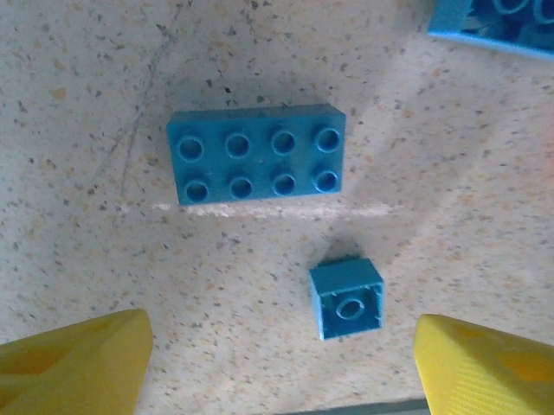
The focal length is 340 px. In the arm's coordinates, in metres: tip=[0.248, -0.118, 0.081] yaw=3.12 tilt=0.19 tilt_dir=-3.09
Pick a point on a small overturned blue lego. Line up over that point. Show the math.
Small overturned blue lego: at (346, 299)
Going straight down, the gripper lands at: (253, 215)
Error right in the image: about 0.041 m
Error up in the image: about -0.038 m
Image right, in the arm's axes = (cos(yaw), sin(yaw)) = (cos(3.12), sin(3.12)) = (-1.000, 0.022)
Image up, in the arm's axes = (-sin(yaw), cos(yaw)) = (-0.022, -1.000)
Move = error right * image right + error up * image up = 0.041 * (-1.000, 0.022) + (-0.038) * (-0.022, -1.000) = (-0.040, 0.039) m
New position = tip + move = (0.248, -0.118) + (-0.040, 0.039) = (0.208, -0.079) m
Distance to move = sqrt((-0.040)^2 + 0.039^2) = 0.056 m
Lined up already (within 0.02 m)? 0.056 >= 0.02, so no
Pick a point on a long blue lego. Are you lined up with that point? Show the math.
Long blue lego: at (257, 155)
Going straight down, the gripper lands at: (253, 215)
Error right in the image: about 0.001 m
Error up in the image: about 0.035 m
Image right, in the arm's axes = (cos(yaw), sin(yaw)) = (cos(3.12), sin(3.12)) = (-1.000, 0.022)
Image up, in the arm's axes = (-sin(yaw), cos(yaw)) = (-0.022, -1.000)
Move = error right * image right + error up * image up = 0.001 * (-1.000, 0.022) + 0.035 * (-0.022, -1.000) = (-0.002, -0.035) m
New position = tip + move = (0.248, -0.118) + (-0.002, -0.035) = (0.246, -0.153) m
Distance to move = sqrt((-0.002)^2 + (-0.035)^2) = 0.035 m
Lined up (within 0.02 m)? 0.035 >= 0.02, so no
